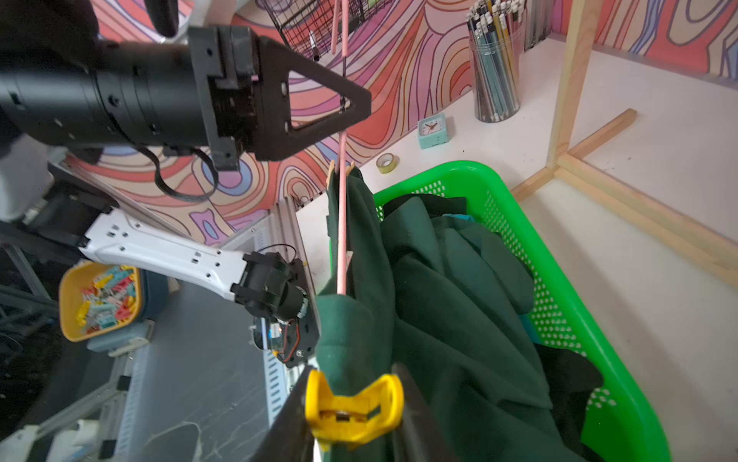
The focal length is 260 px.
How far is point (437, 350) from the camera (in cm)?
22.1
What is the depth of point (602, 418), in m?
0.223
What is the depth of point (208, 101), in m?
0.133
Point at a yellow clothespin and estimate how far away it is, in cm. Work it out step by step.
Position in the image: (359, 419)
Edges: (304, 409), (402, 415)
Apparent span = √((402 − 304)² + (415 − 409)²) = 98 px
Physical span ≈ 2.6 cm
Distance = focal length × physical span ÷ apparent span = 260 × 2.6 ÷ 98 = 6.9 cm
